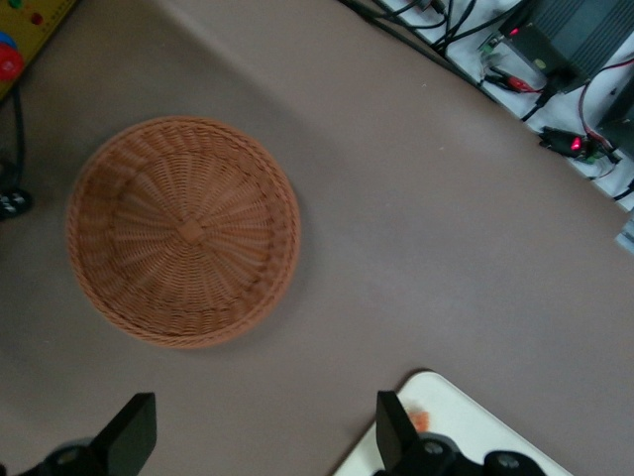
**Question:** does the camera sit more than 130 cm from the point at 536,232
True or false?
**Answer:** false

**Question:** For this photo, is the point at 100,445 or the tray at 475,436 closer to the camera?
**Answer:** the point at 100,445

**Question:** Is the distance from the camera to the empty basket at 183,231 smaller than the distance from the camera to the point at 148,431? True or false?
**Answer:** false

